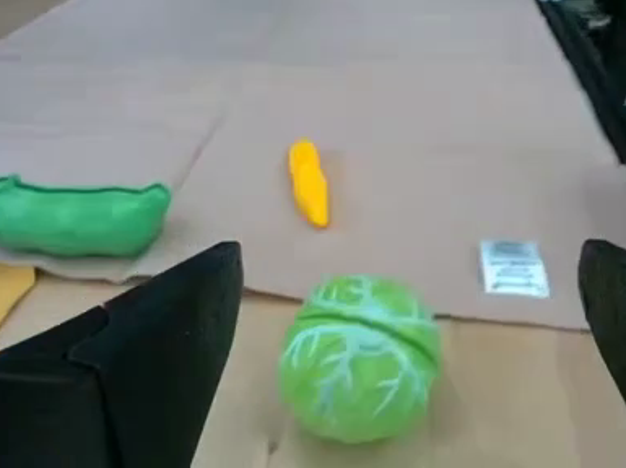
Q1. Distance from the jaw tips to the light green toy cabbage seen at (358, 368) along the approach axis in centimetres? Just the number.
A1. 2

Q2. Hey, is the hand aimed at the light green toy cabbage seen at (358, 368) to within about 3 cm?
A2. No.

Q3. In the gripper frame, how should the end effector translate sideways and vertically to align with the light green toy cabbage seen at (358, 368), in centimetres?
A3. left by 1, down by 4

